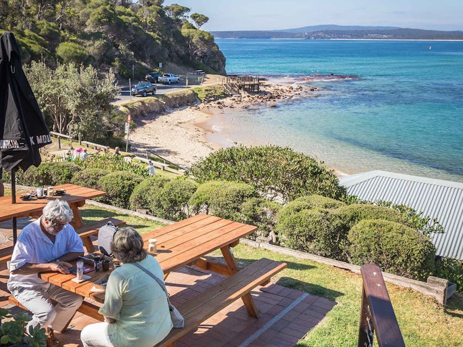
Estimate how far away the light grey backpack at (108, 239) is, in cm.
468.0
